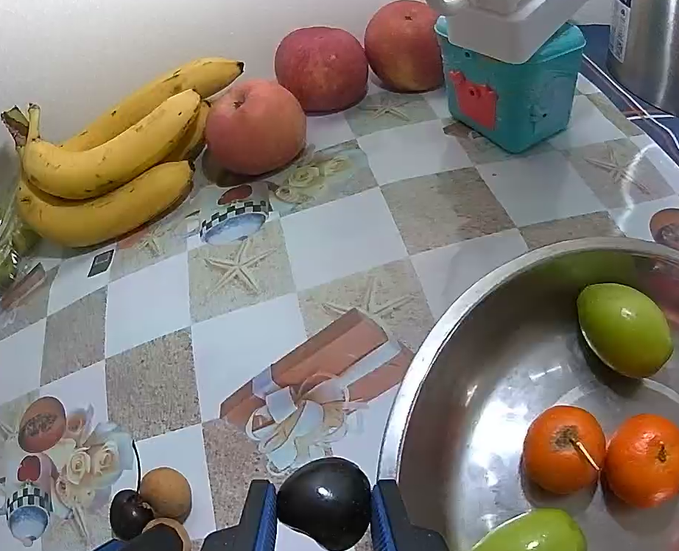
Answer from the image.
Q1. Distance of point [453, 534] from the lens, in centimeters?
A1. approx. 16.4 cm

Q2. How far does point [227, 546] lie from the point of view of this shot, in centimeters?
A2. approx. 8.0 cm

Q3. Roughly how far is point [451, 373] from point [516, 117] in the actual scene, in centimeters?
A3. approx. 17.7 cm

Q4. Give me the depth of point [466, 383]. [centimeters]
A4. approx. 19.5 cm

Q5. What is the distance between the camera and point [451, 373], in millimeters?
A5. approx. 189 mm

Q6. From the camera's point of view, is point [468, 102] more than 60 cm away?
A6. no

